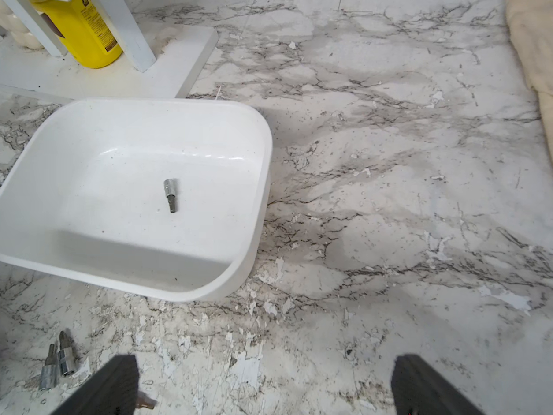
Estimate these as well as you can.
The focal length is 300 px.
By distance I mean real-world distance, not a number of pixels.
Tell me the distance between point column 375, row 218 and point column 338, row 161.

6.5 centimeters

If I'm looking through this camera, how far away is point column 303, row 278?

25.2 centimeters

Next: depth of point column 476, row 89 minus depth of point column 205, row 360.

7.5 centimeters

Calculate the distance from point column 303, row 278 to point column 205, row 360.

10.0 centimeters

Checking: how far is point column 39, row 133 from point column 476, row 89?

43.9 centimeters

Tell which is farther away: point column 546, row 265 or point column 39, row 133.

point column 39, row 133

What's the distance from my viewpoint to point column 338, row 161?

29.5 centimeters

how far away is point column 375, row 218 from the camera in this shot

26.7 centimeters

